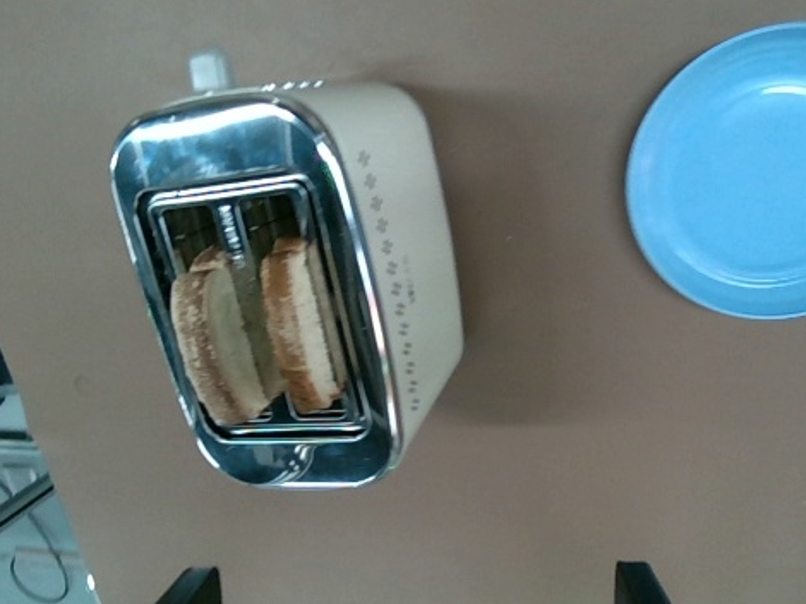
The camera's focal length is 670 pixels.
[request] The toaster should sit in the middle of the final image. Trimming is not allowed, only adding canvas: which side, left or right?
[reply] Left
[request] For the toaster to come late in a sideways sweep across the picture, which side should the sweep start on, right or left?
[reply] Right
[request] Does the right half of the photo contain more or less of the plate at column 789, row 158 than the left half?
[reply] More
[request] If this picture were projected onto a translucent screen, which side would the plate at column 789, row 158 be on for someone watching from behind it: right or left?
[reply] Left
